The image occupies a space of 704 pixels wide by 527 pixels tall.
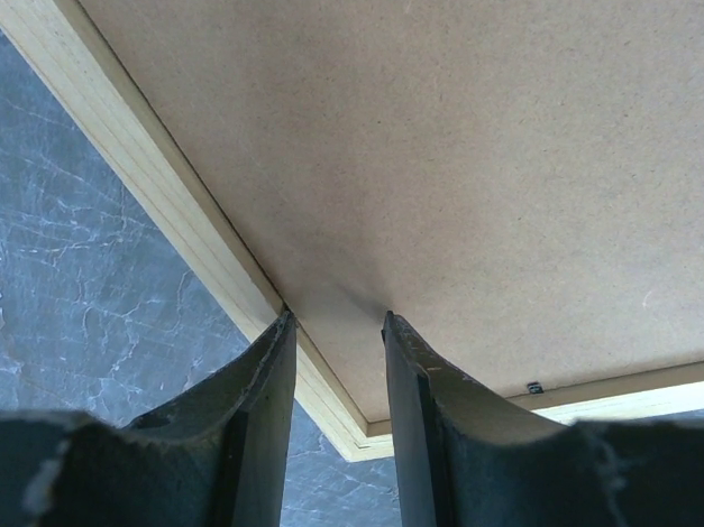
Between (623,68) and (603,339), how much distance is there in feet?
0.280

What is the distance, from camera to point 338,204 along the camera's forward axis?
0.131 meters

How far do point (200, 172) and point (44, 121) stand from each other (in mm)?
47

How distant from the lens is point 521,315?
0.151 m

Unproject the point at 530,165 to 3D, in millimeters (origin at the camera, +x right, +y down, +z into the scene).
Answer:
(44, -24, 120)

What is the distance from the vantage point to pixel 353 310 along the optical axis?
0.155 meters

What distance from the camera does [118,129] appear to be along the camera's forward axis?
0.377 feet

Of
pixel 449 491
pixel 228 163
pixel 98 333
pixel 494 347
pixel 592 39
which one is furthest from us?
pixel 98 333

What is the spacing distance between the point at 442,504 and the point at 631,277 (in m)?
0.105

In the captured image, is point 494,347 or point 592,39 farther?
point 494,347

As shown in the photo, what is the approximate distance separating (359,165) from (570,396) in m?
0.111

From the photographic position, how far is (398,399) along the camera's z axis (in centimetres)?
11.0

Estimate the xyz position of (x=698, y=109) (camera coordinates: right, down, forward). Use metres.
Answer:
(0.078, -0.035, 0.109)

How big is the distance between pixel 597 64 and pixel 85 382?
216 millimetres

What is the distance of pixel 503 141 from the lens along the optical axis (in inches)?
4.61

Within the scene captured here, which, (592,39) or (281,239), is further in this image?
(281,239)

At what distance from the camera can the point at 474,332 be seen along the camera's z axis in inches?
6.19

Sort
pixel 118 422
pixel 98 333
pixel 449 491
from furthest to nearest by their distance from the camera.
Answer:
pixel 118 422 > pixel 98 333 > pixel 449 491

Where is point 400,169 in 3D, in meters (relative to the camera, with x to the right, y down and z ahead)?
(0.012, -0.024, 0.123)

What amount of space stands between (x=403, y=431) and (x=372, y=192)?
0.198 feet

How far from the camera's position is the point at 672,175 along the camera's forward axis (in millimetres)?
119

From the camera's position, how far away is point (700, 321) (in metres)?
0.147

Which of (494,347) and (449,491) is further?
(494,347)
